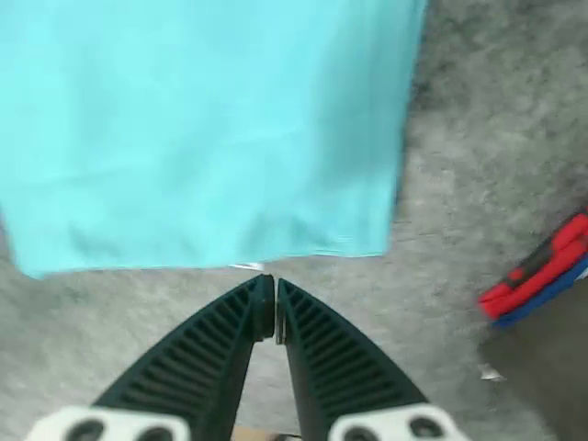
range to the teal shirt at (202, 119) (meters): 0.180
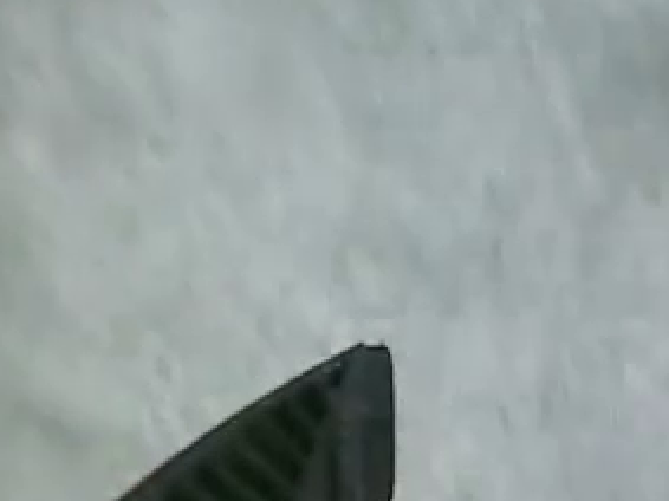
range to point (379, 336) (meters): 0.203
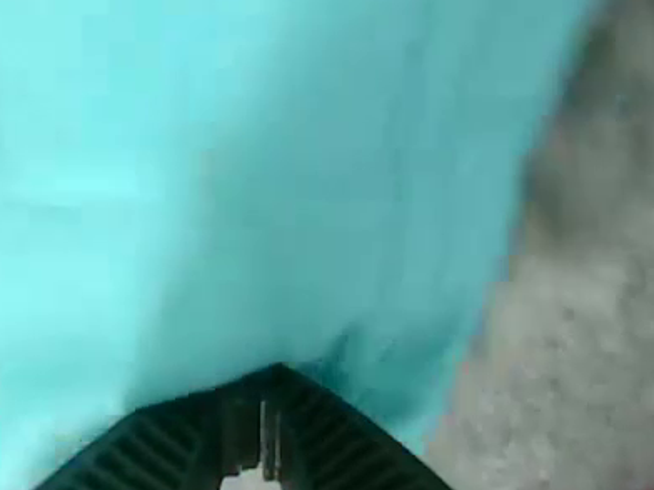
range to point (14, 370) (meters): 0.139
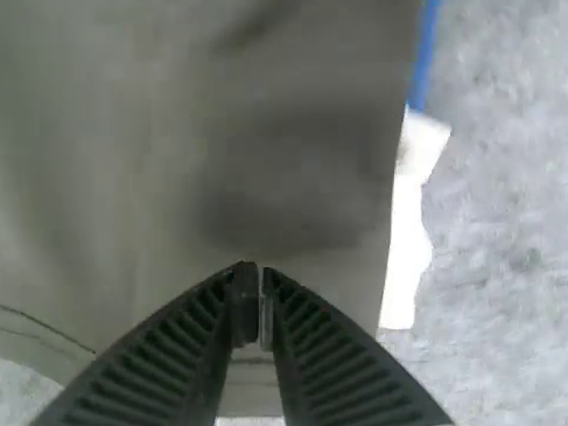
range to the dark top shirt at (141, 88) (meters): 0.169
